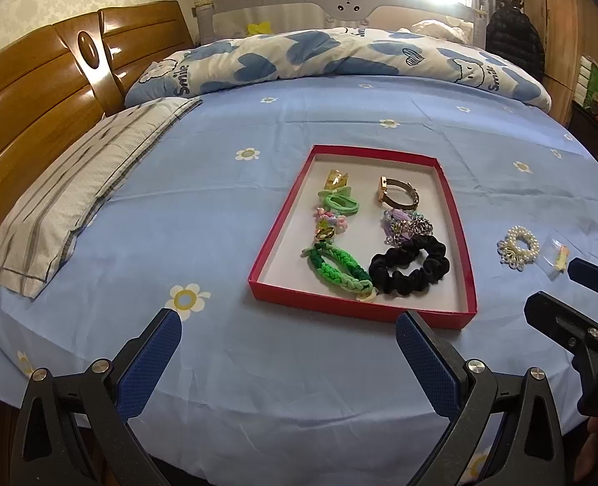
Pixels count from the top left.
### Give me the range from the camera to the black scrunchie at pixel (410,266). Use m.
Approx. 0.256 m.

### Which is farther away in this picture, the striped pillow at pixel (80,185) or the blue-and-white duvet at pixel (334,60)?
The blue-and-white duvet.

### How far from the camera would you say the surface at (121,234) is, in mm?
Approx. 328 mm.

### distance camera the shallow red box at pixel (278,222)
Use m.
Approx. 0.283 m.

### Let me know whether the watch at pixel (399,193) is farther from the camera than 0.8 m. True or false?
False.

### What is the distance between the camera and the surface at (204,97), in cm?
Approx. 75.1 cm.

